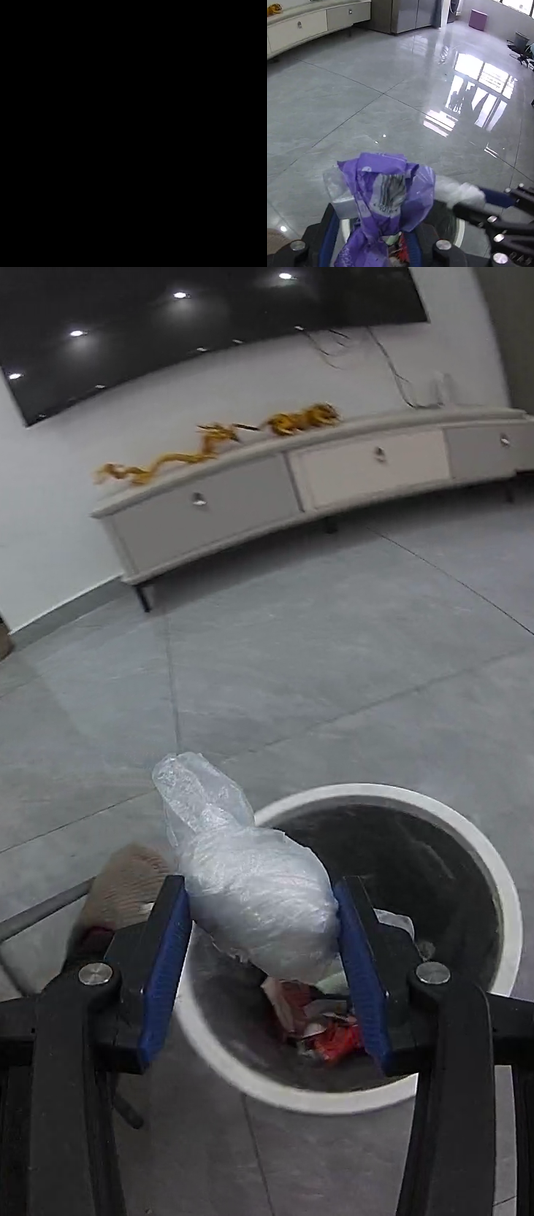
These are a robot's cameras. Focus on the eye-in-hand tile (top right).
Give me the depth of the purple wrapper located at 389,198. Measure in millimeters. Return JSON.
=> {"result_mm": 95}
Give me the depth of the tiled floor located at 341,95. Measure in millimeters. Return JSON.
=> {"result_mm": 1048}
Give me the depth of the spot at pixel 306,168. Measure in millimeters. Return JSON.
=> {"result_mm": 692}
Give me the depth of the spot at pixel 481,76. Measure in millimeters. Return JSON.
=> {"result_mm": 1528}
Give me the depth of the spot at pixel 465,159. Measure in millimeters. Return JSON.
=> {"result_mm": 844}
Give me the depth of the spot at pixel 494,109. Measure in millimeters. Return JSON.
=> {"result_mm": 1194}
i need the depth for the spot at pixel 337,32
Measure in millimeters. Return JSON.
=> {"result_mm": 1886}
